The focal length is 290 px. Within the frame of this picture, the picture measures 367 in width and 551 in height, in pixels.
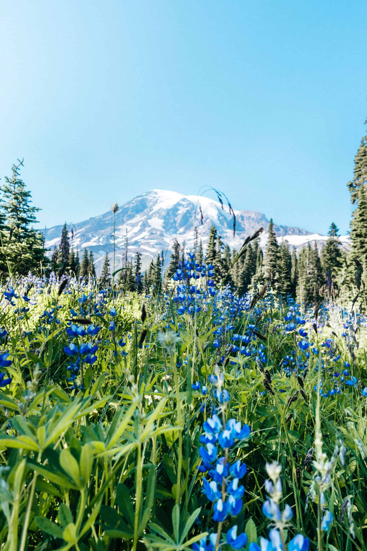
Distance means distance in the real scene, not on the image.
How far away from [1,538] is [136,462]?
0.45 meters

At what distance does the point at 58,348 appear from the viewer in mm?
2238

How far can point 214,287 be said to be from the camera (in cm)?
370

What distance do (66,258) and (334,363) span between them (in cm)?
301

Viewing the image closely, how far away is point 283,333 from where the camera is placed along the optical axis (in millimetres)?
4445

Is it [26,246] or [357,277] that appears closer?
[357,277]

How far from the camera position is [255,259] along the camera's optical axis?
68.3 meters

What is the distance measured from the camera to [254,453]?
5.12ft

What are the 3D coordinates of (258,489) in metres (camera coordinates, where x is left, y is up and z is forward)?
(-0.34, -0.98, 1.32)

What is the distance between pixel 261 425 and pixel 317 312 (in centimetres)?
135

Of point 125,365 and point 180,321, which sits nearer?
point 125,365

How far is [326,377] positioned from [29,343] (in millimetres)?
2803

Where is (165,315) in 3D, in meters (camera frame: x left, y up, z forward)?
(0.23, -0.50, 3.63)

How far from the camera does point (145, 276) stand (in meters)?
40.1

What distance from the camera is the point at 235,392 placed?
76.0 inches

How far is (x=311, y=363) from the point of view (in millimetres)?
2814

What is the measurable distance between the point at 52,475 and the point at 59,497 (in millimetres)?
275

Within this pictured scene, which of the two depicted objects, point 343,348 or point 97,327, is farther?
point 343,348

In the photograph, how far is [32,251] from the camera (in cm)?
2016

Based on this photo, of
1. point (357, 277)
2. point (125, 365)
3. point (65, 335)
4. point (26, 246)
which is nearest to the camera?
point (125, 365)

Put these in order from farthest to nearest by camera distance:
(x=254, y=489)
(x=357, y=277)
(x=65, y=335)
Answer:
1. (x=65, y=335)
2. (x=357, y=277)
3. (x=254, y=489)

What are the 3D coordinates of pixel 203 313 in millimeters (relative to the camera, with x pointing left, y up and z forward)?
(-195, -383, 2875)

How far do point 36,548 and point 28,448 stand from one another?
374mm
